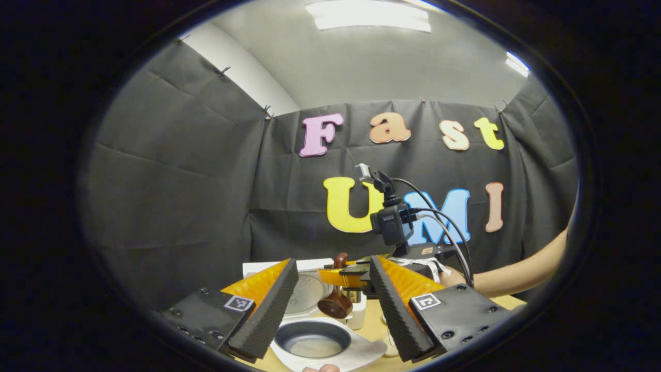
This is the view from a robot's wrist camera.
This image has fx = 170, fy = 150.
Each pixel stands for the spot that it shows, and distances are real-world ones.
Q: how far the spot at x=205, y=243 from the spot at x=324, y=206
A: around 53.3 cm
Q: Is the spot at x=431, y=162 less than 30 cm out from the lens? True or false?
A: false
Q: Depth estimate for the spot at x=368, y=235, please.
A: around 55.2 cm
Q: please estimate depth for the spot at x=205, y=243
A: around 49.5 cm
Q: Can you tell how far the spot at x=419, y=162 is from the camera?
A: around 55.1 cm
